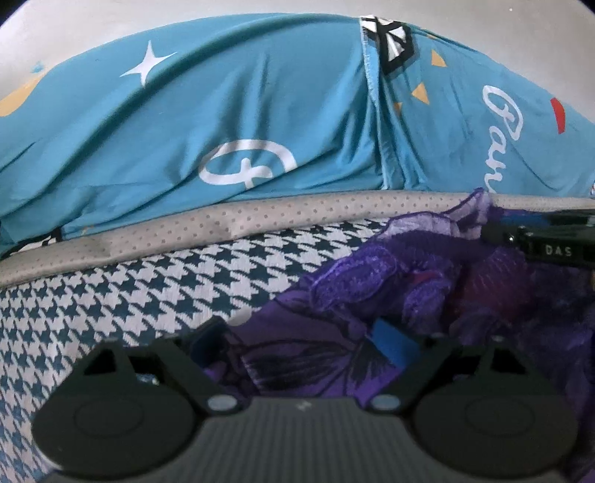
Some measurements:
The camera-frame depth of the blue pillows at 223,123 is 7.3 inches.
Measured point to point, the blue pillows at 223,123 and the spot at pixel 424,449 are 8.5 inches apart.
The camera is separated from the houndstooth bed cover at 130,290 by 6.5 inches.
